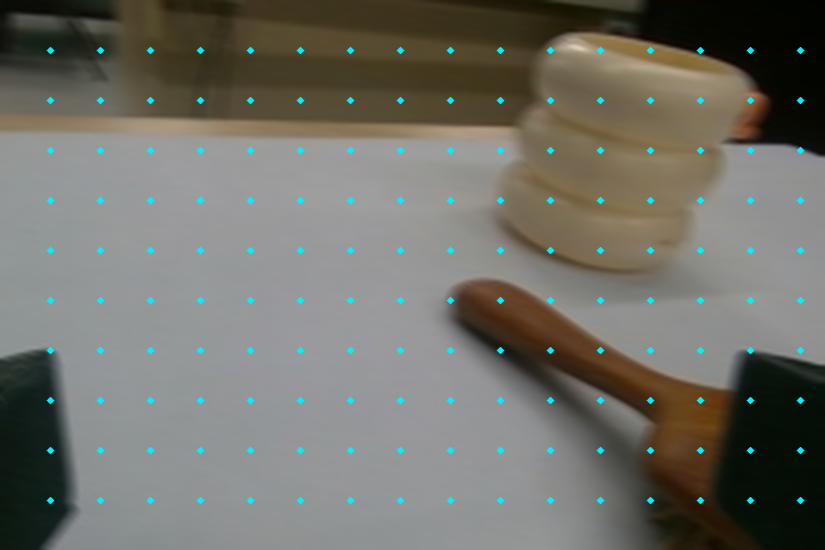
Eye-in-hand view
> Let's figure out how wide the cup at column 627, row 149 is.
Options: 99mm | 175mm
99mm
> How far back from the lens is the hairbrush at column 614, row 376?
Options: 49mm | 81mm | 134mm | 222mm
222mm
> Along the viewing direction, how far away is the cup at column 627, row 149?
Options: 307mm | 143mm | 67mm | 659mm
307mm
